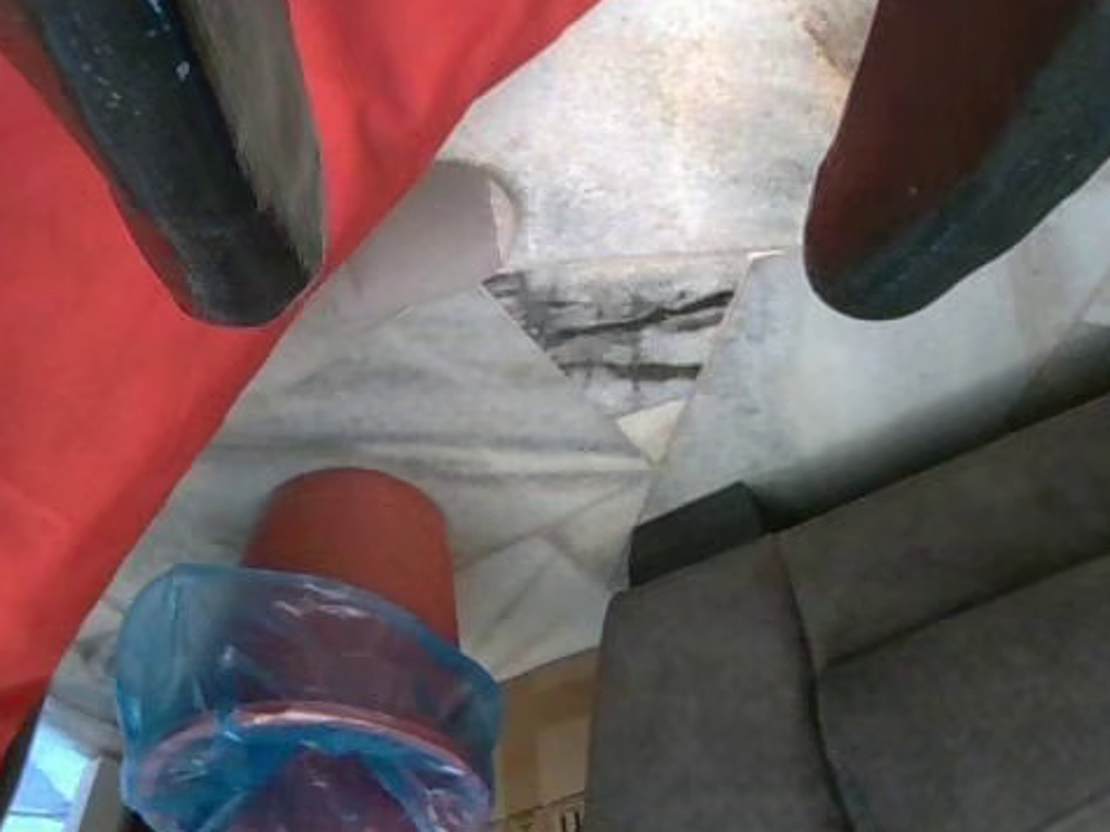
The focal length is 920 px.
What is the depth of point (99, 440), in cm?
37.4
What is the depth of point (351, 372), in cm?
79.7
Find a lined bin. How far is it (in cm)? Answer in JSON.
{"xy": [316, 716], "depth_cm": 63.1}
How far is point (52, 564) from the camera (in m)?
0.370
